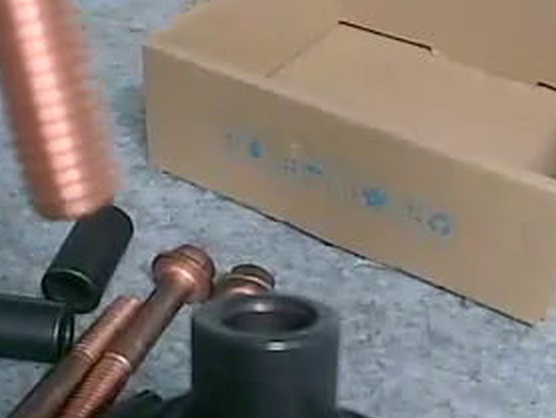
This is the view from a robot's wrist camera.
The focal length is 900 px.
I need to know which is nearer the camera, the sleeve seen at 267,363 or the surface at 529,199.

sleeve seen at 267,363

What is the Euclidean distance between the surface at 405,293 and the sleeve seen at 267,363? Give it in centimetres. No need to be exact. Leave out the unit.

19

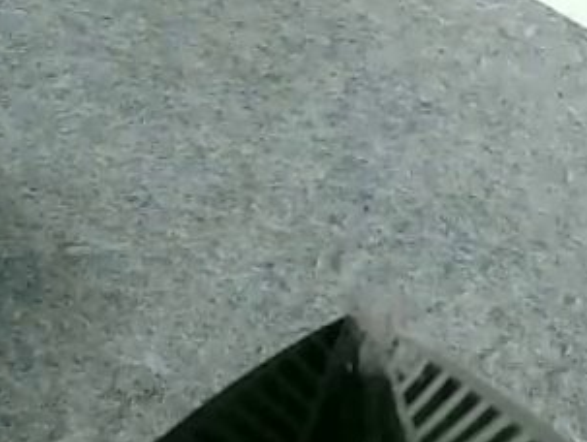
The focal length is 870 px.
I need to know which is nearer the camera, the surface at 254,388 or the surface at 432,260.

surface at 254,388

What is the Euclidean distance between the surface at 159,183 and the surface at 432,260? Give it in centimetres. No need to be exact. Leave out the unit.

11

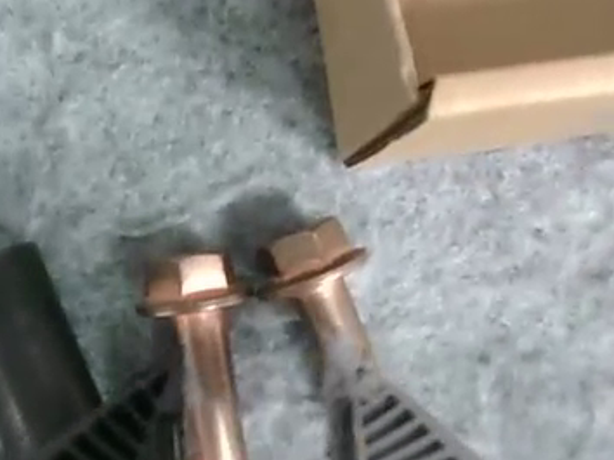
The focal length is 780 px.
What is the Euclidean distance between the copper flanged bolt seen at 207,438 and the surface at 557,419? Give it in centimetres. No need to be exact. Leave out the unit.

6

